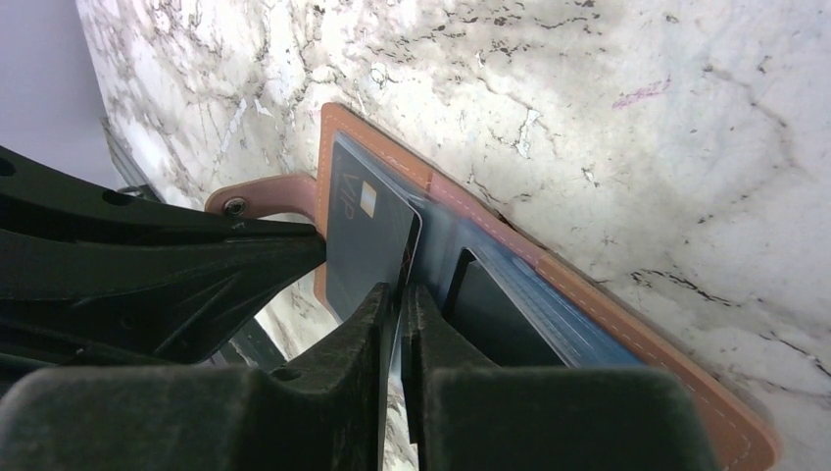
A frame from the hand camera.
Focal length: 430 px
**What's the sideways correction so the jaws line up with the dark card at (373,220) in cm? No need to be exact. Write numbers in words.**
One centimetre to the left.

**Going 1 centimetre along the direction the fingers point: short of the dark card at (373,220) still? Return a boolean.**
True

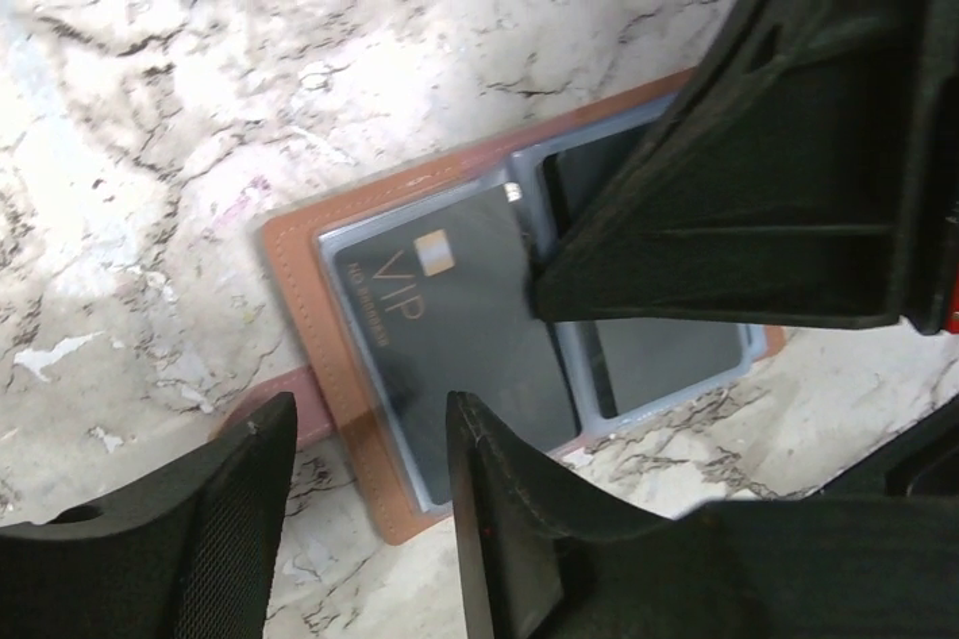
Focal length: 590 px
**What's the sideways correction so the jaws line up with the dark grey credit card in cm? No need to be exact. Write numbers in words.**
Two centimetres to the right.

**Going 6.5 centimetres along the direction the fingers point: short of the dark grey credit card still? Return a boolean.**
False

